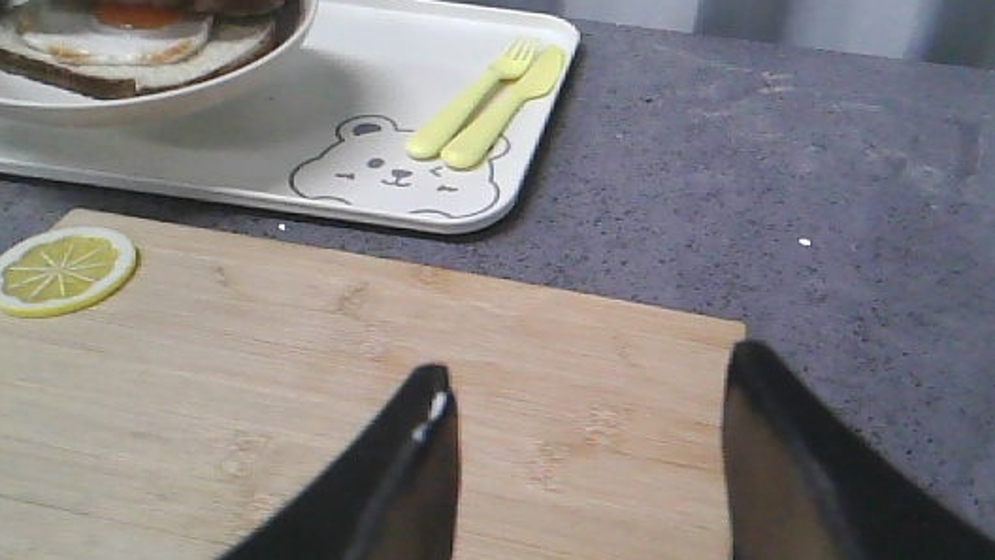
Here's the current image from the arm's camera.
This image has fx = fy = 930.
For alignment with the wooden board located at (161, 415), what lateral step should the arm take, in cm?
Left 16 cm
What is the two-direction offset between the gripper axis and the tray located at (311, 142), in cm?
Left 16 cm, down 10 cm
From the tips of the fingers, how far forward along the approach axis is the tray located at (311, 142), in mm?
Approx. 406 mm
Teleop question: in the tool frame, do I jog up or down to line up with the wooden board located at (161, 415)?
Down
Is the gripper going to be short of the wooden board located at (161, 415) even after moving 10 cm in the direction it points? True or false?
True
